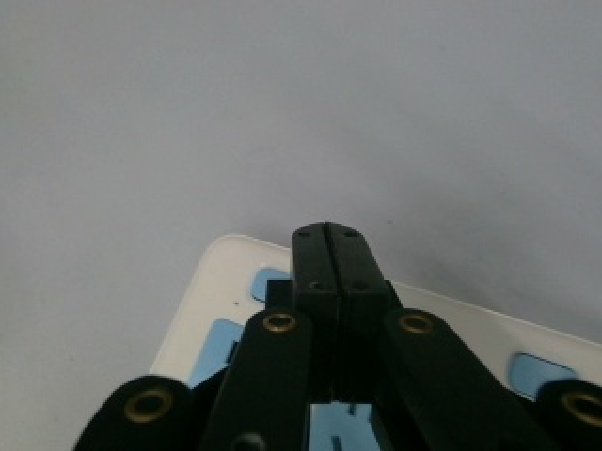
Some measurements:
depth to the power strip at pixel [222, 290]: 14.5 centimetres
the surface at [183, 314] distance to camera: 14.4 centimetres
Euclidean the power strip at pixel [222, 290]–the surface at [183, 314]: 1.7 centimetres
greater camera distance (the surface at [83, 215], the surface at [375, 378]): the surface at [83, 215]
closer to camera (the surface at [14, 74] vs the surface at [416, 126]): the surface at [416, 126]
